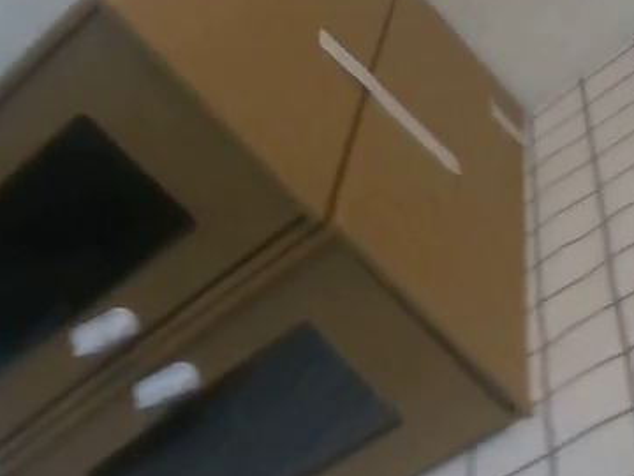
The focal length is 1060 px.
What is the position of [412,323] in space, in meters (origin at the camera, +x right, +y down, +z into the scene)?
(0.045, 0.040, 0.496)

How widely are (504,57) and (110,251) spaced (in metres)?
0.38

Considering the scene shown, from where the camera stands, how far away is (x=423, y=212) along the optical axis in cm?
55.1

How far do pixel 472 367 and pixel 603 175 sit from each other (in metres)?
0.19

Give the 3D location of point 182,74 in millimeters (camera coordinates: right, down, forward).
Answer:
(-55, -67, 435)

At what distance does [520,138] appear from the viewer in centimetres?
74.9

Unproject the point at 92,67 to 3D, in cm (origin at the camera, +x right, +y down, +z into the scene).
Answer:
(-9.1, -6.9, 43.3)

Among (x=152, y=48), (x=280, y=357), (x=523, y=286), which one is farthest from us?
(x=523, y=286)

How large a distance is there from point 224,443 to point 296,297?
0.11m

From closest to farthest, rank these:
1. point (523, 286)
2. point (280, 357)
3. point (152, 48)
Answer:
point (152, 48)
point (280, 357)
point (523, 286)

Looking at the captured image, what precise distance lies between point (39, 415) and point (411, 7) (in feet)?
1.16

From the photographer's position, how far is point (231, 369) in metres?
0.53

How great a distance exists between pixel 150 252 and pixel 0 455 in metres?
0.17

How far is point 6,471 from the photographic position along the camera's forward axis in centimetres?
58.9

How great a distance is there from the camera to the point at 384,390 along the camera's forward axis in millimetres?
525

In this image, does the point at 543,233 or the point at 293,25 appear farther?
the point at 543,233

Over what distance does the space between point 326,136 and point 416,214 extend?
68 mm

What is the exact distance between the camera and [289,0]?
1.843 ft

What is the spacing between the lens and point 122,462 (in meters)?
0.58

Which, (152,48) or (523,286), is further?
(523,286)

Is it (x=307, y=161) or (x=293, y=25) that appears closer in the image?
(x=307, y=161)

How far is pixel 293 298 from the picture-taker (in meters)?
0.49

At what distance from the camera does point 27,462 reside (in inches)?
23.19
